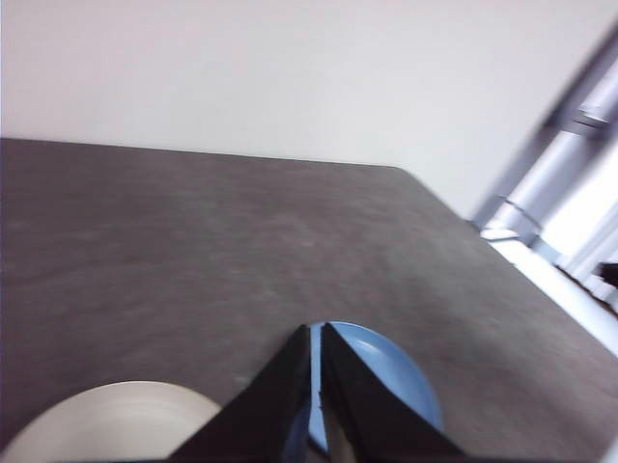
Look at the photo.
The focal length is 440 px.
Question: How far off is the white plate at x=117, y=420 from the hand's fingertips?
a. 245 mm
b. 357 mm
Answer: b

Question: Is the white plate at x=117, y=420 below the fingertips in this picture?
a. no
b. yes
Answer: b

